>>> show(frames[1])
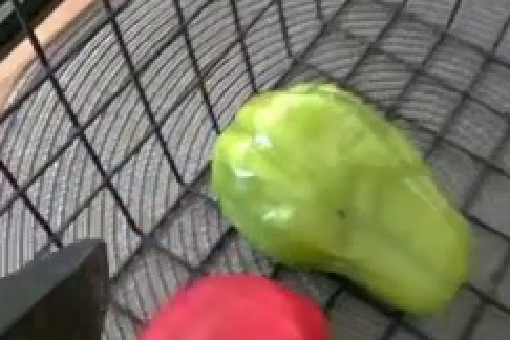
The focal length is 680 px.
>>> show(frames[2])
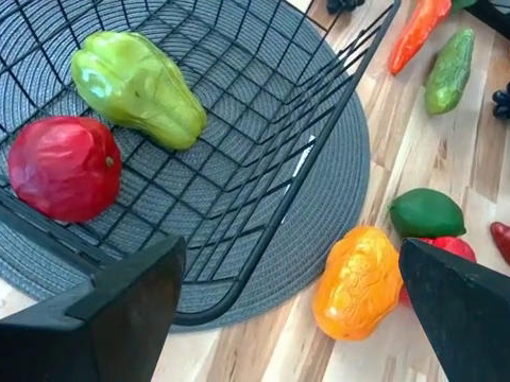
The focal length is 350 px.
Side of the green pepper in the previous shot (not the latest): right.
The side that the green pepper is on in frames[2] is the left.
